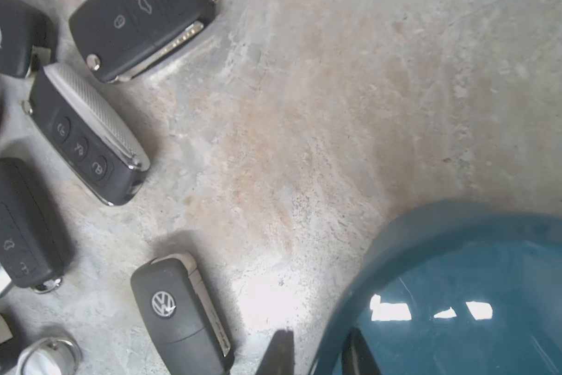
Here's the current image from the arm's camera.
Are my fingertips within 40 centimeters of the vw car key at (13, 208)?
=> yep
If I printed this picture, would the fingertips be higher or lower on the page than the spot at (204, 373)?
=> higher
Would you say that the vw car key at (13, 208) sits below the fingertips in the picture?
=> nope
